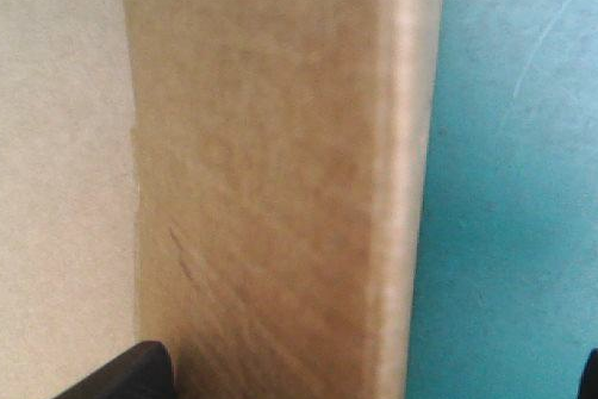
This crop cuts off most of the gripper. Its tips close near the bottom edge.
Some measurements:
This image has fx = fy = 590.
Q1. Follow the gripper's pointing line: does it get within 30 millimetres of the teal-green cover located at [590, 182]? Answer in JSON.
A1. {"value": false}

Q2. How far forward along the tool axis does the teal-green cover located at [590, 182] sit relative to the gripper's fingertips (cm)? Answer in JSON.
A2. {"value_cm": 5}

